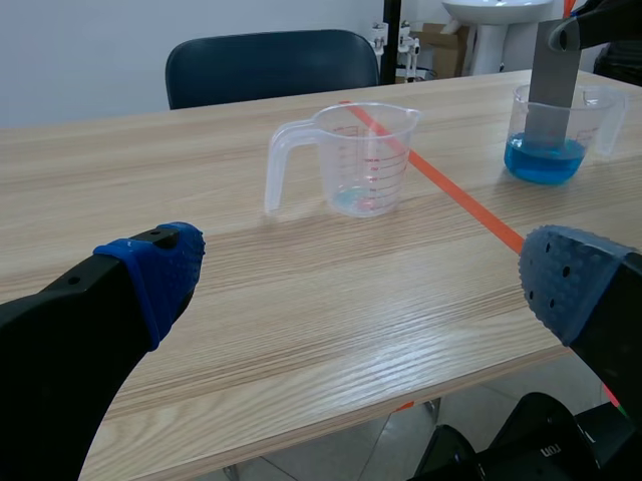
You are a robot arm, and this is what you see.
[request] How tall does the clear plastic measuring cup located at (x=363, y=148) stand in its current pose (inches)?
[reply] It stands 3.4 in high.
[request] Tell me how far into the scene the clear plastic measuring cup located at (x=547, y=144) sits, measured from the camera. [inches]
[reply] Around 15.5 in.
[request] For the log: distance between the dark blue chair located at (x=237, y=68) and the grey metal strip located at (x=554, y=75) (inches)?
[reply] It's about 22.6 in.
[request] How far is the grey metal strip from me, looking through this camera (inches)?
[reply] 14.3 in from the camera.
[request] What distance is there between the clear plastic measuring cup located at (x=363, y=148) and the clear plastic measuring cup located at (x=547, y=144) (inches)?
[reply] It's about 8.3 in.
